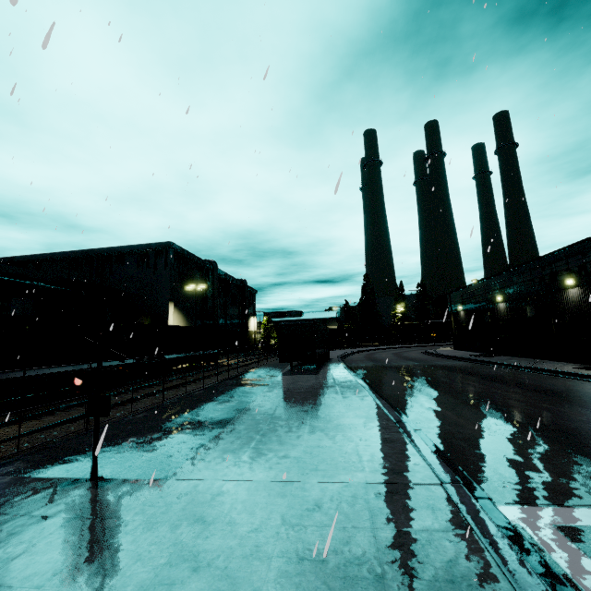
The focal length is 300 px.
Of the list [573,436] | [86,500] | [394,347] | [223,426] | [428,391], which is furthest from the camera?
[394,347]

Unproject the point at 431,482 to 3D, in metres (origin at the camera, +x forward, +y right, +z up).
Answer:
(5.06, 2.33, -3.20)

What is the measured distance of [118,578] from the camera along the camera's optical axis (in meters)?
3.29

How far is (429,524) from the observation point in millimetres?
3961

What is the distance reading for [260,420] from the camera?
31.0 feet

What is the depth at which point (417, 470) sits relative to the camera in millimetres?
5523

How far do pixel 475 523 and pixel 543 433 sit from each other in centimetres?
584

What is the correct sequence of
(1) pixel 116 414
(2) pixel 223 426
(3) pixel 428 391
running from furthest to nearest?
1. (3) pixel 428 391
2. (1) pixel 116 414
3. (2) pixel 223 426

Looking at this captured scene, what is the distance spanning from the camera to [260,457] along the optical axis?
255 inches

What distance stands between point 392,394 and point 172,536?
38.5 ft

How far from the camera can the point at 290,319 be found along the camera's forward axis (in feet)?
259

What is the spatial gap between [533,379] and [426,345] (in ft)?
148

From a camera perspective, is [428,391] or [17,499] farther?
[428,391]

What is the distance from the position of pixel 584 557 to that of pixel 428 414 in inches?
267

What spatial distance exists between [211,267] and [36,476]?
149ft

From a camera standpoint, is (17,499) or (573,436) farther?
(573,436)

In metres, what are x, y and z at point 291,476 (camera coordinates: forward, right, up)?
(5.54, -0.08, -3.38)

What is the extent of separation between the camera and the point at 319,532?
3.91m

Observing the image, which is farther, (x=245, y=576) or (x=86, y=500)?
(x=86, y=500)

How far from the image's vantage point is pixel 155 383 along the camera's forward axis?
18.5 metres

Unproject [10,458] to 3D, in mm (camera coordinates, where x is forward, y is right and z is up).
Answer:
(7250, -6989, -3999)

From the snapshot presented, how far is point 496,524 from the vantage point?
4.20 meters

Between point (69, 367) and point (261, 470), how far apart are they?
550 inches
